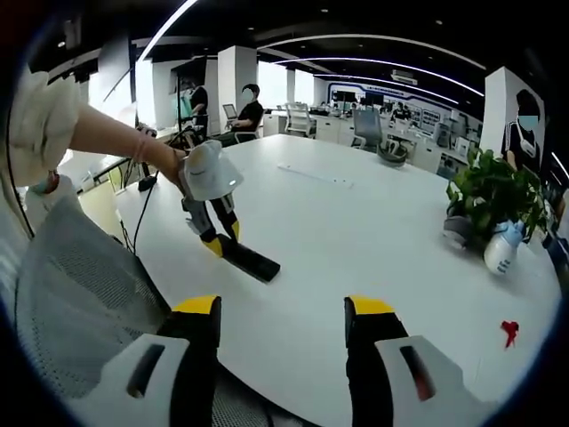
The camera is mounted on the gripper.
<question>Estimate the camera's range to the spot at 316,116. (in m) A rough figure will do.</question>
<answer>2.7 meters or so.</answer>
<question>Estimate the camera's range to the spot at 352,294. (in m) A rough figure will do.</question>
<answer>0.3 meters or so.</answer>
<question>Estimate the camera's range to the spot at 289,69. (in m) A rough figure will do.</question>
<answer>4.7 meters or so.</answer>
<question>Estimate the camera's range to the spot at 365,70. (in m) A rough figure will do.</question>
<answer>4.1 meters or so.</answer>
<question>Estimate the camera's range to the spot at 345,117. (in m) A rough figure will do.</question>
<answer>2.8 meters or so.</answer>
<question>Estimate the camera's range to the spot at 245,339. (in m) A rough figure will do.</question>
<answer>0.2 meters or so.</answer>
<question>Tell me how far into the scene the spot at 263,165 sits, measured from the camera. (in m) A rough figure will do.</question>
<answer>About 0.7 meters.</answer>
